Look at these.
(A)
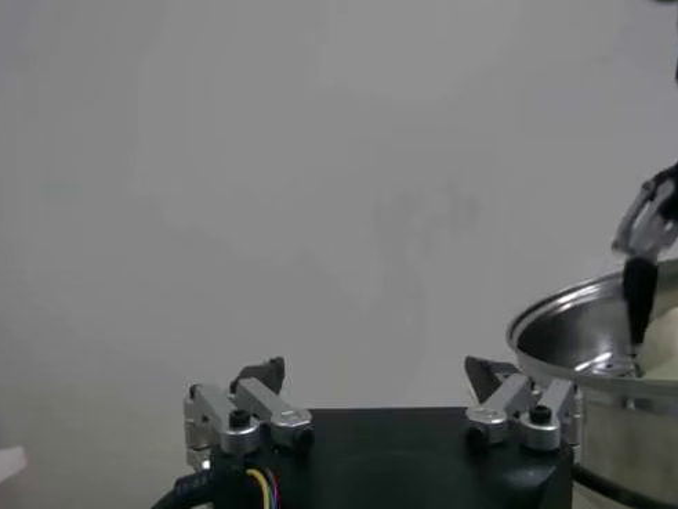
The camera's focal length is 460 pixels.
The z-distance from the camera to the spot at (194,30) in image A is sixty centimetres.
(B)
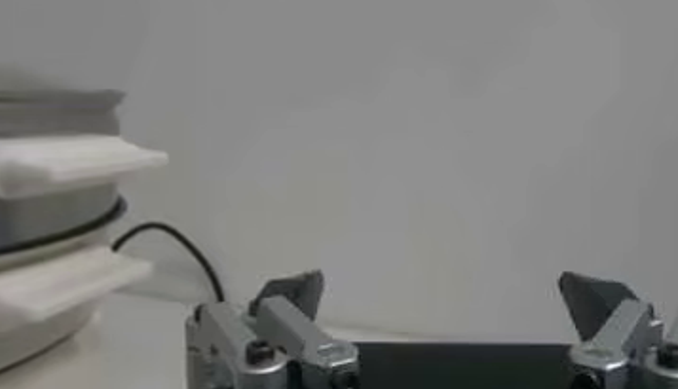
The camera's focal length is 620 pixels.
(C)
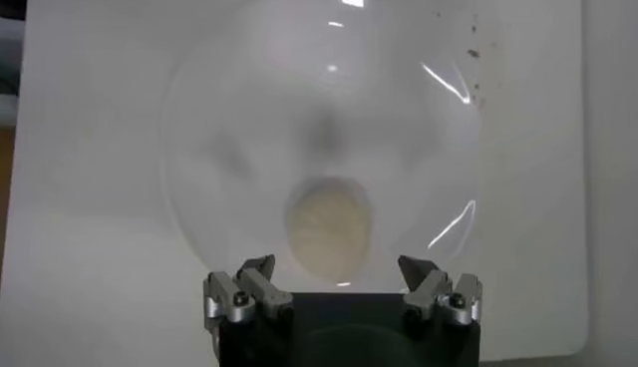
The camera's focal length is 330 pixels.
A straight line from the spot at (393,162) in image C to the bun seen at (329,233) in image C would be ten centimetres long.
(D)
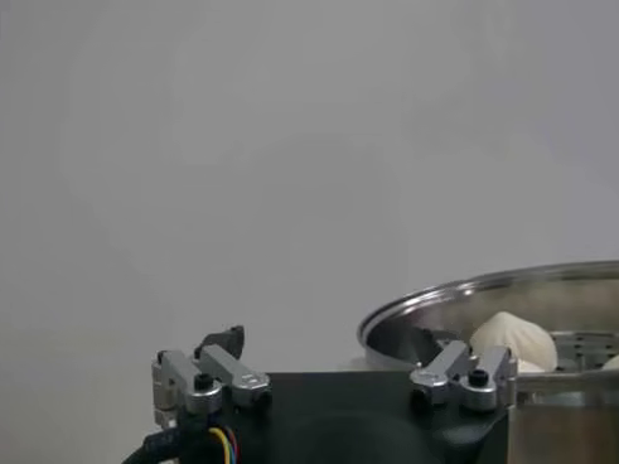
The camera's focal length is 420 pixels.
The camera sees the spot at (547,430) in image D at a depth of twenty centimetres.
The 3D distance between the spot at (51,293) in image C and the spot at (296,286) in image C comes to twenty-two centimetres.
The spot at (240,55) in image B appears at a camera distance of sixty-three centimetres.
